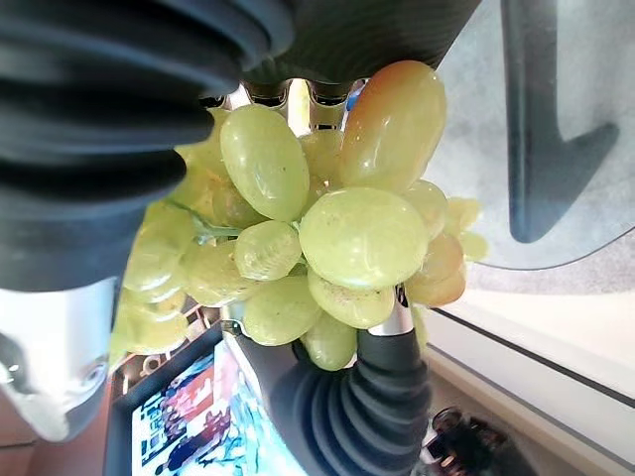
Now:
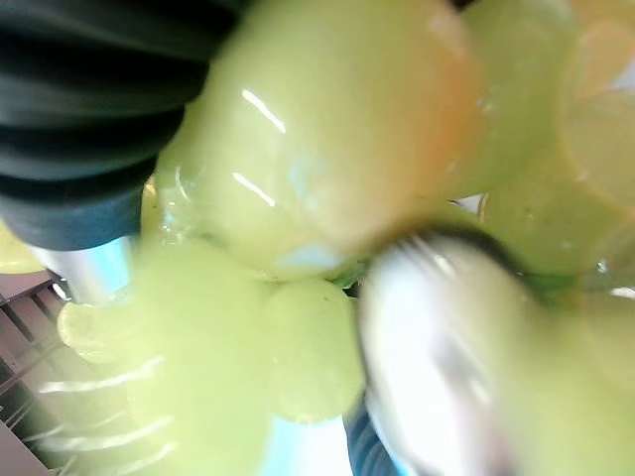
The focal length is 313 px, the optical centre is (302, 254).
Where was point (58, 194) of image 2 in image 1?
on the gripper
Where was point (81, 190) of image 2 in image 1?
on the gripper
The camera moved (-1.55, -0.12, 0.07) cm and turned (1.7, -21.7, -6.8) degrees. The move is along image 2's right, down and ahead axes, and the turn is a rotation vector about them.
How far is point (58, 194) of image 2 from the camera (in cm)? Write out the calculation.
Same point in image 1: it moves with the camera, so can't triangulate
Estimated depth ≈ 6.1 cm
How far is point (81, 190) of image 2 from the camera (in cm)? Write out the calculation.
Same point in image 1: it moves with the camera, so can't triangulate
Estimated depth ≈ 6.3 cm
